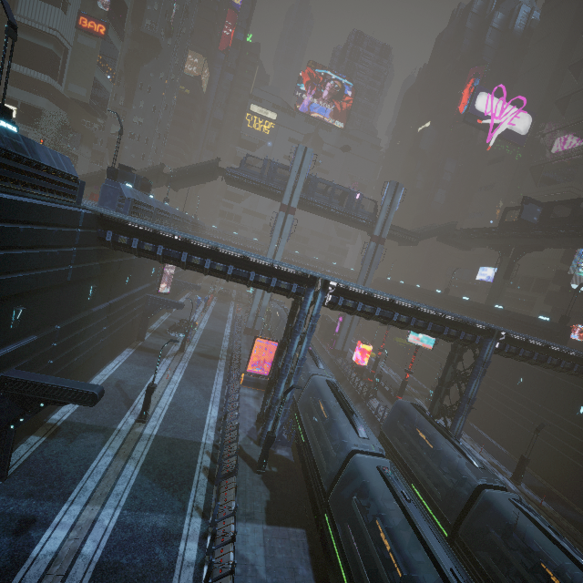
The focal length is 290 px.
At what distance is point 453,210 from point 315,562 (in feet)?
261

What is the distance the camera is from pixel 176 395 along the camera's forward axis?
22359 millimetres

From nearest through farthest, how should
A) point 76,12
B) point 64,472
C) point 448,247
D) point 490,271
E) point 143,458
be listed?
point 64,472 → point 143,458 → point 76,12 → point 490,271 → point 448,247

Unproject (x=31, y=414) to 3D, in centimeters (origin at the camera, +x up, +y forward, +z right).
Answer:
(-515, 1216, -1085)

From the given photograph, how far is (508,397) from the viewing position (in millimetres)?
31609

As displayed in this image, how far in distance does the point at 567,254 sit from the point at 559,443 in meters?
26.8

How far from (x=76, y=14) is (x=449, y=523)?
62238 millimetres

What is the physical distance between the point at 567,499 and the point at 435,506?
60.0ft

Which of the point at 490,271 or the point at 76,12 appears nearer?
the point at 76,12

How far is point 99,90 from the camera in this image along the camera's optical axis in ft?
135

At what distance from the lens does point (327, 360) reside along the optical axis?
43.8m

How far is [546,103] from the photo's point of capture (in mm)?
54688

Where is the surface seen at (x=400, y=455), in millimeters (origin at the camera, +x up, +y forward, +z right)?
(-11035, 19672, 7346)

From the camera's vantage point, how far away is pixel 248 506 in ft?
48.8

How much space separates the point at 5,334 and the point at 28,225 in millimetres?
4444

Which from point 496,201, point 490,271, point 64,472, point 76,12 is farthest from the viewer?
point 496,201

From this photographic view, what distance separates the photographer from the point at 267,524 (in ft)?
46.5

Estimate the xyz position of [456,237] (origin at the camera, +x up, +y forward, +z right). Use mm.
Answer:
(8565, 46062, 26126)

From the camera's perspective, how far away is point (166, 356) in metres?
28.2

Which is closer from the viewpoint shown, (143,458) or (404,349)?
(143,458)

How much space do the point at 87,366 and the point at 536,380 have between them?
132 ft

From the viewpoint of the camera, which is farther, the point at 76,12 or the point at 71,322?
the point at 76,12

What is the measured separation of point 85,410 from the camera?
59.1 feet
